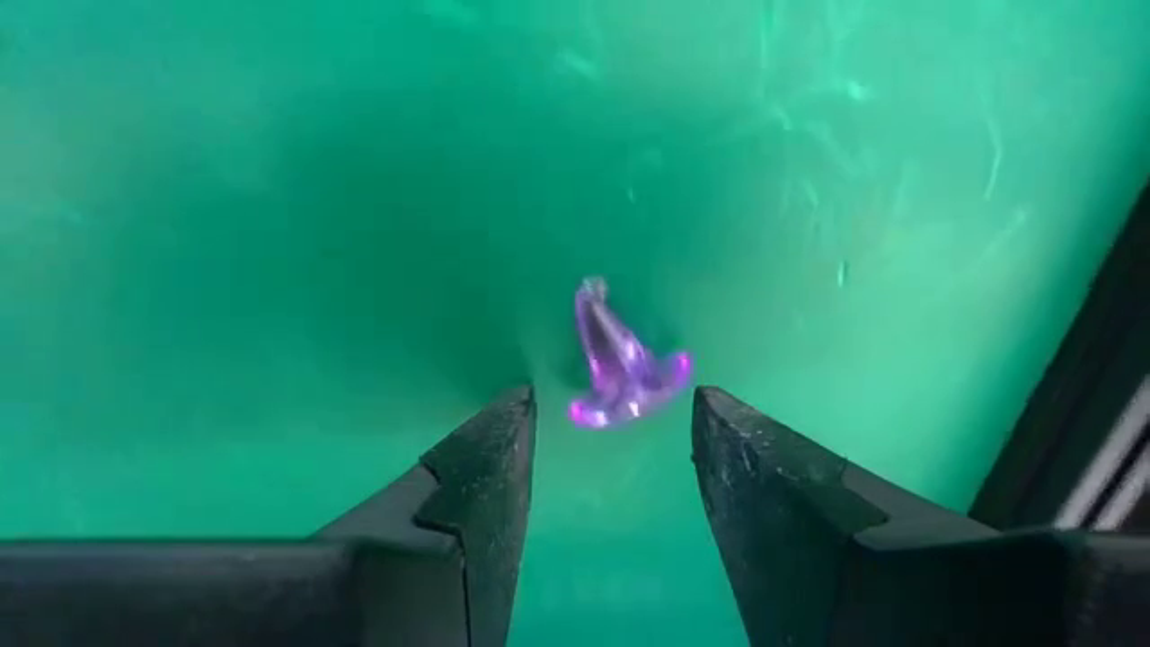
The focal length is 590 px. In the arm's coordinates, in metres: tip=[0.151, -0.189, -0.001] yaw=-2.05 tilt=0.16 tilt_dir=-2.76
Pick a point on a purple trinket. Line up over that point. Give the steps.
Purple trinket: at (620, 360)
Going straight down, the gripper lands at: (623, 402)
Gap right in the image ≈ -0.001 m
Gap up in the image ≈ 0.011 m
Image right, in the arm's axes = (cos(yaw), sin(yaw)) = (cos(-2.05), sin(-2.05)) = (-0.461, -0.887)
Image up, in the arm's axes = (-sin(yaw), cos(yaw)) = (0.887, -0.461)
Move = gap right × image right + gap up × image up = -0.001 × (-0.461, -0.887) + 0.011 × (0.887, -0.461) = (0.010, -0.004) m
Goal = tip + move = (0.151, -0.189) + (0.010, -0.004) = (0.161, -0.193) m
Distance to move = √(0.010² + (-0.004)²) = 0.011 m
Lined up before moving (within 0.02 m)? 0.011 < 0.02, so yes
